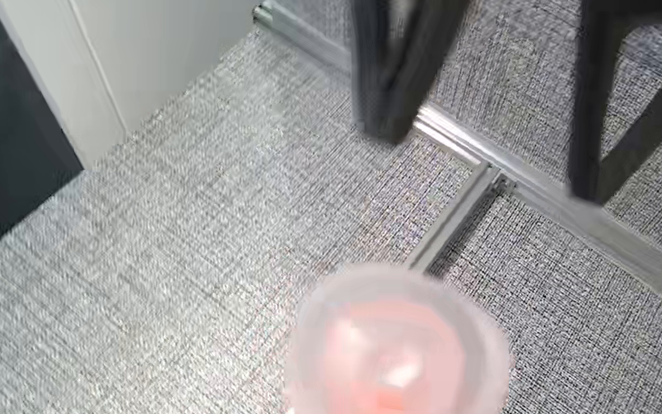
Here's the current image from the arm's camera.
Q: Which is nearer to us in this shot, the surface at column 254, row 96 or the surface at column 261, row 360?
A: The surface at column 261, row 360
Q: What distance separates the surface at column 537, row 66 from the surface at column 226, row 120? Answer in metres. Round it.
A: Approximately 0.48 meters
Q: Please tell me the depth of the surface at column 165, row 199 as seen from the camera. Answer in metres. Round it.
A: Approximately 0.84 meters
